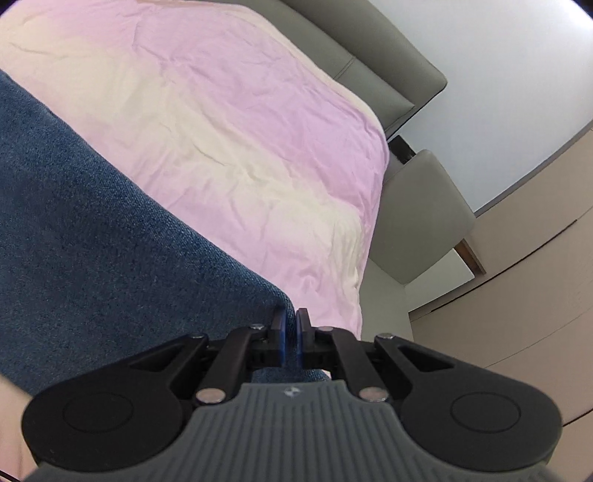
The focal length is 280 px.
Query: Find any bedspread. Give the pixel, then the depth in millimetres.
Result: <241, 129>, 501 millimetres
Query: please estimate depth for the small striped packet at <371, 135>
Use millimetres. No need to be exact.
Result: I can't see the small striped packet here.
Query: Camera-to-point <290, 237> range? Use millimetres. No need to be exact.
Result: about 427 millimetres
